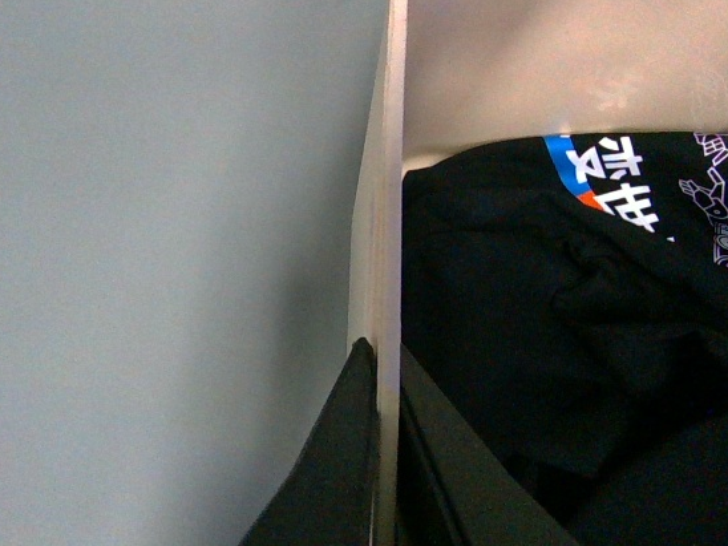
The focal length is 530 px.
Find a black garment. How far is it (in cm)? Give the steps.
Location: (582, 335)
Edge pixels: (574, 136), (574, 517)
Apparent size = 517 - 136 = 381 px
Actual size ≈ 20.5 cm
Depth = focal length * actual size / apparent size = 530 * 20.5 / 381 = 28.5 cm
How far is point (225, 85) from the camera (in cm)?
39.0
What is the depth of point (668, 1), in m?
0.202
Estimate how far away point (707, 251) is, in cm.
29.8
